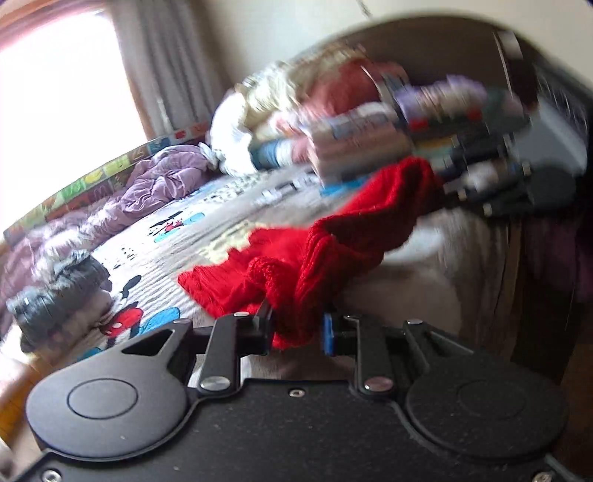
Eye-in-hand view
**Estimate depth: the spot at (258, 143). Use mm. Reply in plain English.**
The range from the camera to the spot at (258, 143) is 1166 millimeters.

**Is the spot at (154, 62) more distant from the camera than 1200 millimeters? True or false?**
true

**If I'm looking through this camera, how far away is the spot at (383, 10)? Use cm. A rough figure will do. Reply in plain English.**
Along the camera's viewing axis, the spot at (383, 10) is 99 centimeters out.

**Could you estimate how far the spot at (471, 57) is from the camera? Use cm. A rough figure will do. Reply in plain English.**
In this image, the depth of the spot at (471, 57) is roughly 82 centimeters.

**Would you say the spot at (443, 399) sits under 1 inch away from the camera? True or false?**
false

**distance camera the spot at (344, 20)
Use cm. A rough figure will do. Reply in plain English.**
Seen from the camera, the spot at (344, 20) lies at a depth of 116 centimeters.

